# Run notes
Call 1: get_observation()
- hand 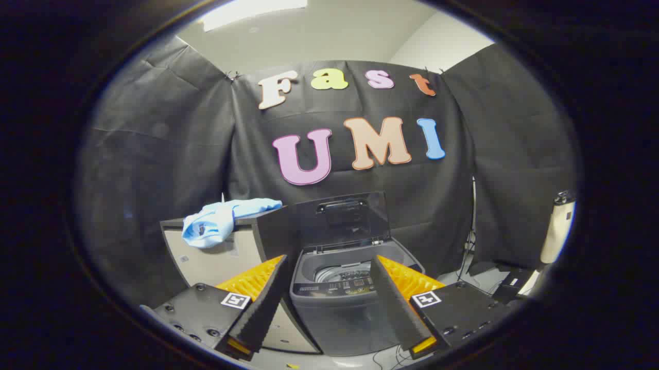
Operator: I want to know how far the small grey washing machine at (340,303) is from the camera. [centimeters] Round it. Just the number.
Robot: 32
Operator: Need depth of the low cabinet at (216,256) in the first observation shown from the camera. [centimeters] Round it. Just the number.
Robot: 30
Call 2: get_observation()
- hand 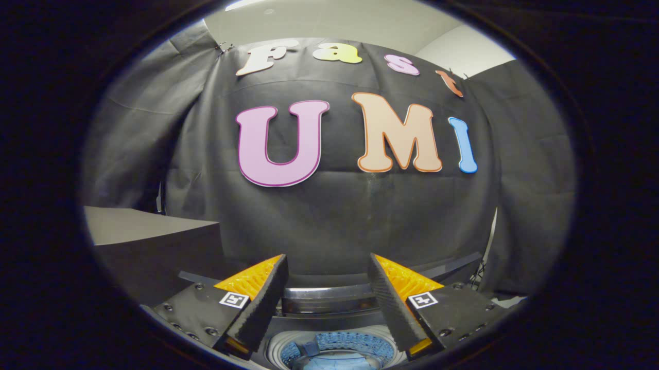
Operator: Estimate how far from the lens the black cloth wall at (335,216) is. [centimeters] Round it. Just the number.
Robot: 46
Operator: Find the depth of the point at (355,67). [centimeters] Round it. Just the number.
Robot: 50
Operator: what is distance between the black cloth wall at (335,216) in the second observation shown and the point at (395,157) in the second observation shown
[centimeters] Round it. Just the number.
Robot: 27
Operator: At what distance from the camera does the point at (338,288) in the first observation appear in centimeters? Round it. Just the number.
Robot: 36
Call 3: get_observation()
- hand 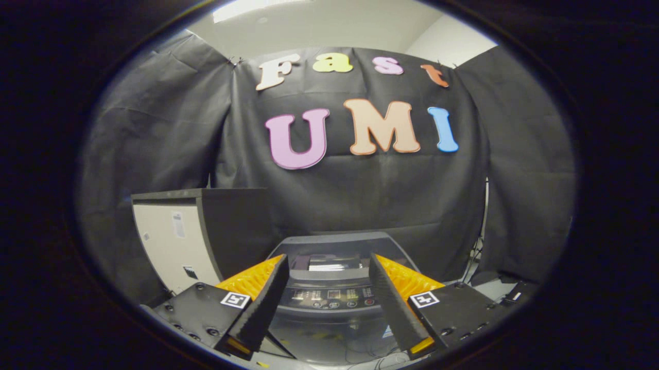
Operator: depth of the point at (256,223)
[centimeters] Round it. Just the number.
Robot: 40
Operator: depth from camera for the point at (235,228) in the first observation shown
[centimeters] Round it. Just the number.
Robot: 31
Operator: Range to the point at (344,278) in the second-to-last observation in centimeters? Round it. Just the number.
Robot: 46
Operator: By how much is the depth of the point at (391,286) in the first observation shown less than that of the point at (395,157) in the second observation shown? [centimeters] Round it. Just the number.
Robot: 40
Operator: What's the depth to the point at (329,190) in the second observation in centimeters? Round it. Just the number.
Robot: 46
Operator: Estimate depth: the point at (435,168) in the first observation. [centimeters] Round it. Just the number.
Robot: 83
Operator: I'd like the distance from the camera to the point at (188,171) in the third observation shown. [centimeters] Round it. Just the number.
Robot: 51
